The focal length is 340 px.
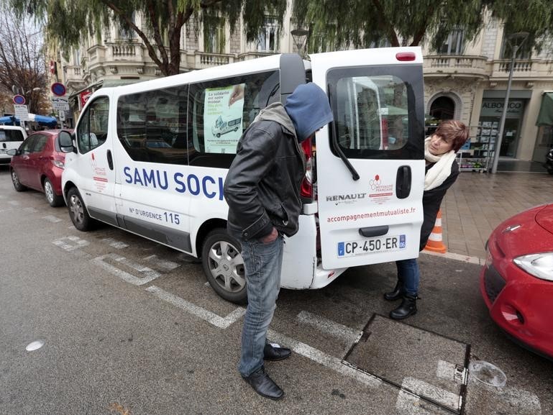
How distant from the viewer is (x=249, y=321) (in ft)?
7.03

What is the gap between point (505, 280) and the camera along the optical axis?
248cm

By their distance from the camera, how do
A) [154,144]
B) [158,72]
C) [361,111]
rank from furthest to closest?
1. [158,72]
2. [154,144]
3. [361,111]

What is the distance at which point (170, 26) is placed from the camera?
8.02 meters

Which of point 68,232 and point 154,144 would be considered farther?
point 68,232

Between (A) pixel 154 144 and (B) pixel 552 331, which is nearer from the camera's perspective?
(B) pixel 552 331

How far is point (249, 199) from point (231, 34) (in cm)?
945

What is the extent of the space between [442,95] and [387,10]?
13086 millimetres

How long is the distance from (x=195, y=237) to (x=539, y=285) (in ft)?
9.27

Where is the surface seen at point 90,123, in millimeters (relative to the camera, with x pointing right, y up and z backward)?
(-2570, 1159, -4686)

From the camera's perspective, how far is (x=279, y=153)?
1831 millimetres

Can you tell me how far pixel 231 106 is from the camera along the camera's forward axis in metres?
2.90

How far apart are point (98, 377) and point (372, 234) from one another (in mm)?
2248

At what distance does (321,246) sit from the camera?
2.66 m

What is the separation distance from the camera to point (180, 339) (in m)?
2.77

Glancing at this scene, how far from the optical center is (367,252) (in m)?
2.77

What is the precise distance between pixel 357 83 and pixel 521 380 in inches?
93.4

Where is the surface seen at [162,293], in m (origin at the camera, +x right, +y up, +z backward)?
(-1.19, -0.90, -3.54)

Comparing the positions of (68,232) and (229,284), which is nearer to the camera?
(229,284)

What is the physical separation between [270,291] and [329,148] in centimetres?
111

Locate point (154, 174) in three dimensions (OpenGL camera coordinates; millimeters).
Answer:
(-1366, 369, -3796)

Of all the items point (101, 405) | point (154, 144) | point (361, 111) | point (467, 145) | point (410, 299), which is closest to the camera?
point (101, 405)

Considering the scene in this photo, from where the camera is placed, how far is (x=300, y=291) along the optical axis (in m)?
3.55
